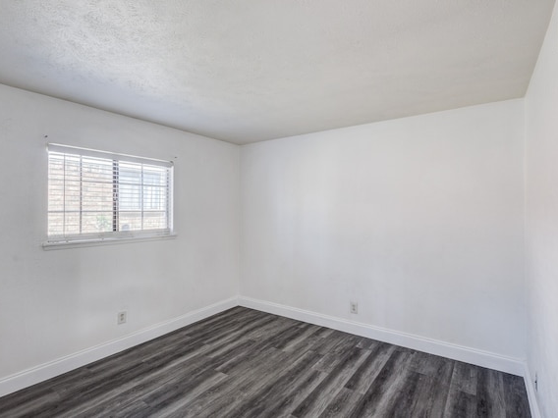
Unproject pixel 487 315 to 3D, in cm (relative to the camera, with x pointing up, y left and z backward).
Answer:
(-97, -189, -253)

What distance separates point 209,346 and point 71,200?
1.94 meters

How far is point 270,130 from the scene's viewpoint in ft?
11.8

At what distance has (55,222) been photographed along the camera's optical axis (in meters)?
2.61

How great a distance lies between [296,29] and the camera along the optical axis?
156 centimetres

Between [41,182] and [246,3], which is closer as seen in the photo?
[246,3]

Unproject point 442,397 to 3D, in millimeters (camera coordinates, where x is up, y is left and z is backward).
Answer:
(-1455, -1260, -2163)

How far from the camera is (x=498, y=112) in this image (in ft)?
8.17

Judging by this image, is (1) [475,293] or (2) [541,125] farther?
(1) [475,293]

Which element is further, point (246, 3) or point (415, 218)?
point (415, 218)

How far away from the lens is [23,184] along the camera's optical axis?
2437 millimetres

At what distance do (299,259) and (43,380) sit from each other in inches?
106

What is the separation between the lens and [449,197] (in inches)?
107

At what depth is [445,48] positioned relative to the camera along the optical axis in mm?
1702

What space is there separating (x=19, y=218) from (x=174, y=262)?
1496 mm

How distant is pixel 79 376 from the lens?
8.44 feet

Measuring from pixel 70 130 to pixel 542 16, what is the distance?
3.44 m

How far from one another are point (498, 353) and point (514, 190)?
1453 mm

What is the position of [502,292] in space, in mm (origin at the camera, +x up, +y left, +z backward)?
(-745, -1984, -2467)

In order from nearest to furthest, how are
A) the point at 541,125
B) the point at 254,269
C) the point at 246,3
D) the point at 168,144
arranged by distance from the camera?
the point at 246,3 → the point at 541,125 → the point at 168,144 → the point at 254,269

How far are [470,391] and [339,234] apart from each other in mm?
1849

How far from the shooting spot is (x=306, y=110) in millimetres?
2826

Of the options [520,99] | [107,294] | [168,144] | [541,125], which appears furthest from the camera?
[168,144]
